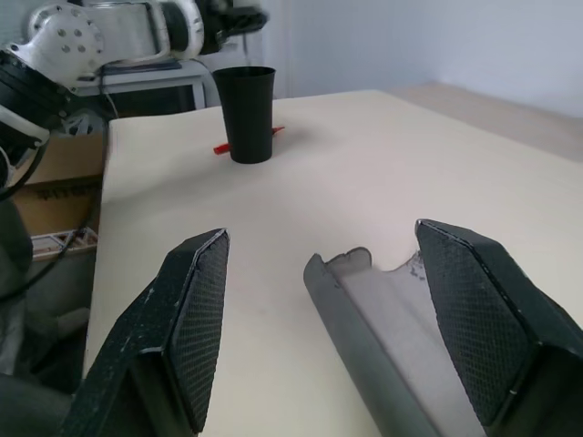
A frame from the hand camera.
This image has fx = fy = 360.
Relative to the camera, is the spot at (524, 324) farther off than the red marker at pixel (221, 148)?
1. No
2. Yes
Answer: 1.
Can you tell how far the spot at (121, 123) is from the camera?
1. 109 centimeters
2. 65 centimeters
3. 181 centimeters
4. 39 centimeters
Answer: 2.
What is the direct line distance between the red marker at pixel (221, 148) and the spot at (121, 123)?
1. 53 centimeters
2. 26 centimeters
Answer: 2.
Need depth of the spot at (194, 395) from the camera.
1. 3 centimeters
2. 7 centimeters
Answer: 2.
Compared to the spot at (38, 31), how much farther from the lens is the spot at (113, 245)?
1. 10 centimeters
2. 4 centimeters
3. 6 centimeters
Answer: 3.
If I'm looking through this camera, how far away is the spot at (426, 235)?
1. 21 centimeters
2. 10 centimeters
Answer: 2.
